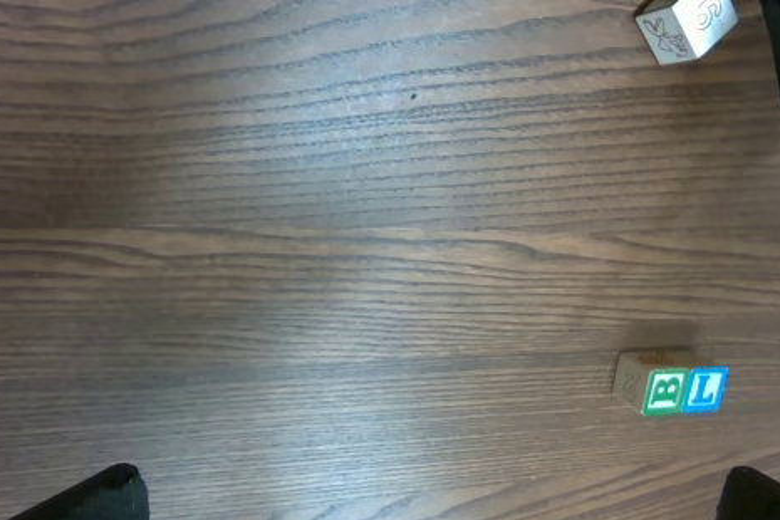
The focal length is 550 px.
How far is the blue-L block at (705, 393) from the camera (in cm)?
35.4
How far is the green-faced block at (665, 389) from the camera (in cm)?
35.1
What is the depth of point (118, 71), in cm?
22.7
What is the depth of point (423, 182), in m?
0.280
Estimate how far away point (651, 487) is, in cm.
39.5
